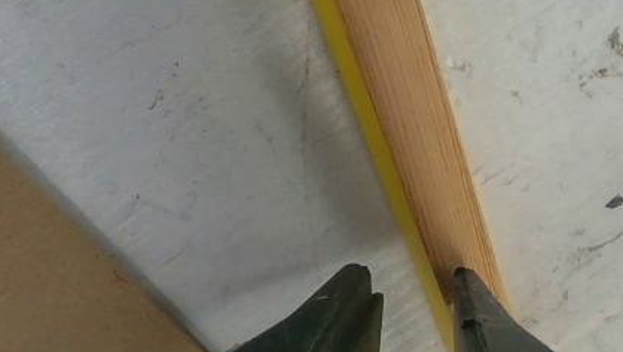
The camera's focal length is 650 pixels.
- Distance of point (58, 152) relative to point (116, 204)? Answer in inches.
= 0.6
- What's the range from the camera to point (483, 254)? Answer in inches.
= 6.5
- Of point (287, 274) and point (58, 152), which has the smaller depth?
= point (58, 152)
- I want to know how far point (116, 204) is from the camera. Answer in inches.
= 5.5
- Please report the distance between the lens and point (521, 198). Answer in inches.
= 6.6
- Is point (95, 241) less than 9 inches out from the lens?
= yes
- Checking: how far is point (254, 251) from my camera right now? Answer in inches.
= 6.0
